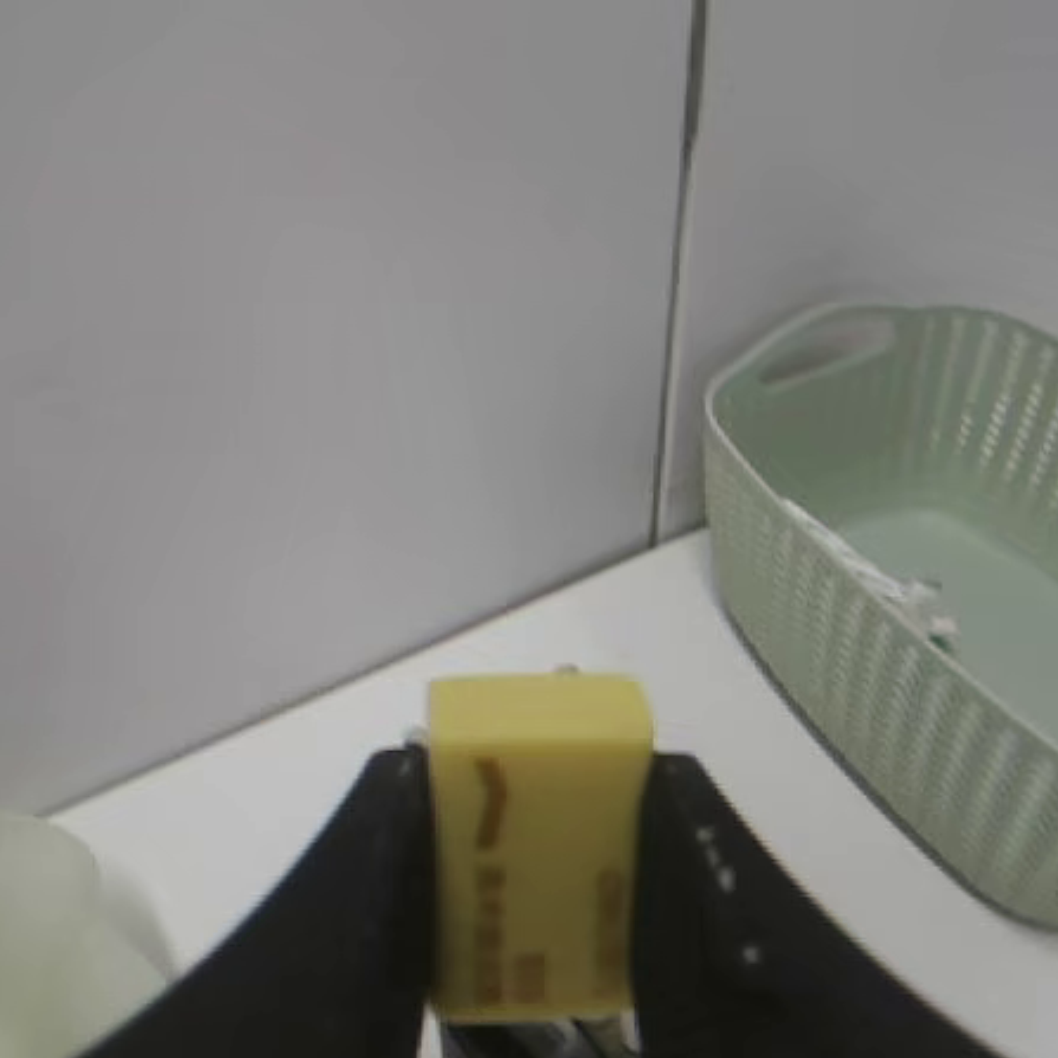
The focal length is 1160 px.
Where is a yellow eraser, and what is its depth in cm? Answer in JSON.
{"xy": [540, 758], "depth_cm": 10.6}
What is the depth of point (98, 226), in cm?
29.4
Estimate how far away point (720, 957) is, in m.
0.08
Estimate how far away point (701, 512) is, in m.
0.50
